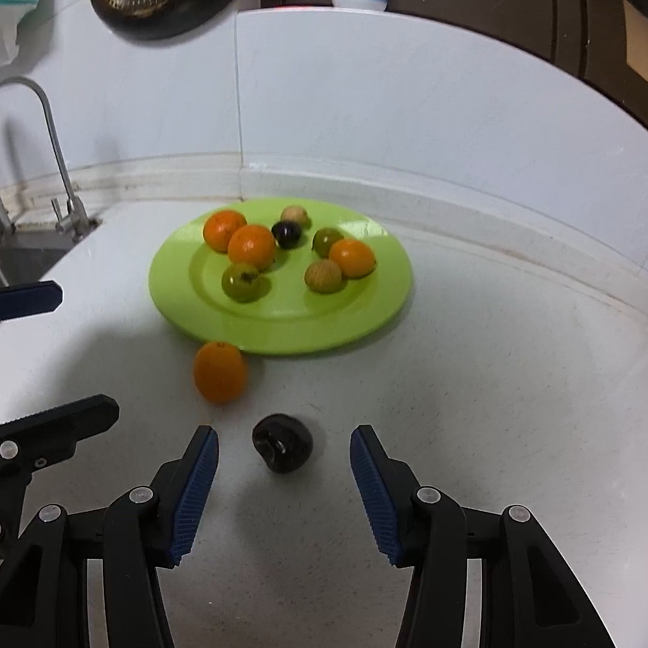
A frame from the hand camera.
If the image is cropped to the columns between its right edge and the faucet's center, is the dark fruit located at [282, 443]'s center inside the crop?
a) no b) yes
b) yes
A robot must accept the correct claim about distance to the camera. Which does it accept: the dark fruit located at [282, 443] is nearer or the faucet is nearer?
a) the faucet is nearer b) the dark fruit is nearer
b) the dark fruit is nearer
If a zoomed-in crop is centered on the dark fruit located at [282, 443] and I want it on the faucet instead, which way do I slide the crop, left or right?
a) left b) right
a) left
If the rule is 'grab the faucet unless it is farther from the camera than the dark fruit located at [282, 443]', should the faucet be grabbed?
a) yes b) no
b) no
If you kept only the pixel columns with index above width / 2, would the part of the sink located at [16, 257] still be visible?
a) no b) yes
a) no
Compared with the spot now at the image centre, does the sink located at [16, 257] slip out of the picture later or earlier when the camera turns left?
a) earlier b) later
b) later
